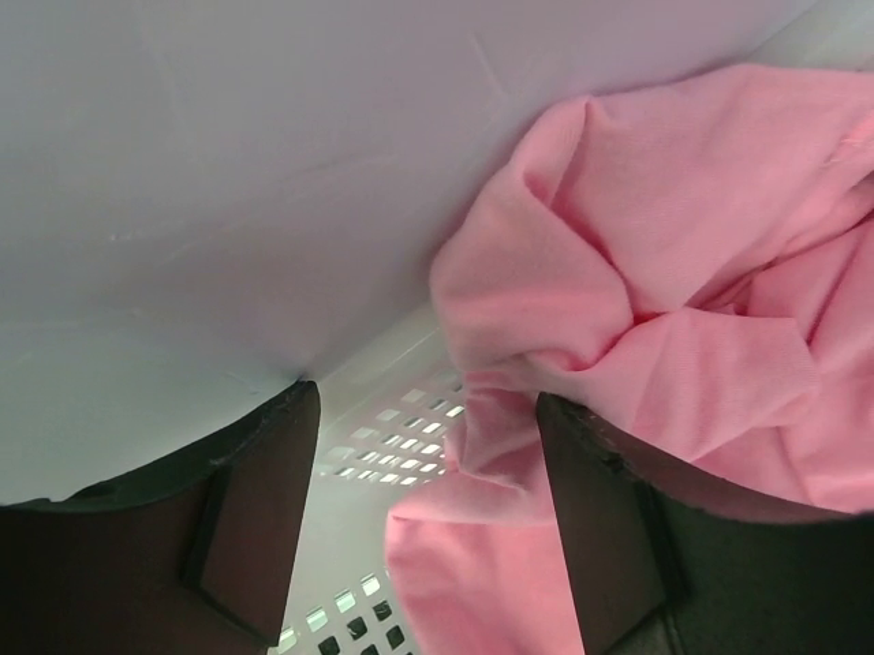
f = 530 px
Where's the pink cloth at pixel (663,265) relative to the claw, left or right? Right.
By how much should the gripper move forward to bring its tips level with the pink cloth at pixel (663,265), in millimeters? 10 mm.
